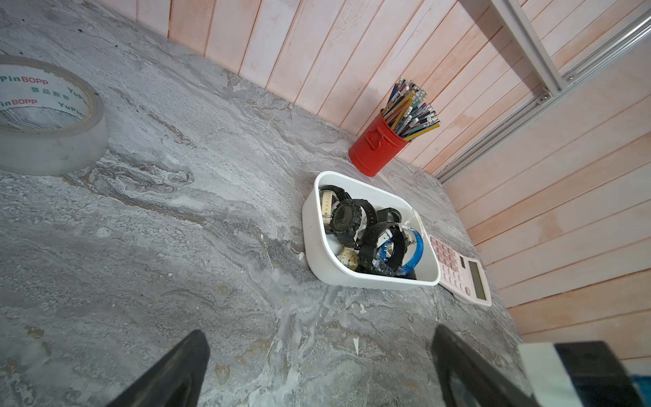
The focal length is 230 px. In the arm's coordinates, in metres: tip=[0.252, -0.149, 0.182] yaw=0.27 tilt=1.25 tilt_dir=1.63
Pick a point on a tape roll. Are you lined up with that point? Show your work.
Tape roll: pixel (53, 151)
Spot straight below the gripper: (219, 383)
Offset right in the picture ≈ -0.191 m
Offset up in the picture ≈ 0.143 m
Picture right, in the arm's axes = (cos(yaw), sin(yaw)) = (cos(0.27), sin(0.27)) = (0.964, 0.267)
Picture up, in the arm's axes = (-sin(yaw), cos(yaw)) = (-0.267, 0.964)
Move = offset right * picture right + offset up * picture up = -0.191 * (0.964, 0.267) + 0.143 * (-0.267, 0.964) = (-0.222, 0.087) m
Target = tip + move = (0.252, -0.149) + (-0.222, 0.087) = (0.030, -0.062) m
Distance to move = sqrt((-0.222)^2 + 0.087^2) = 0.238 m
Lined up (within 0.02 m)? 0.238 >= 0.02, so no
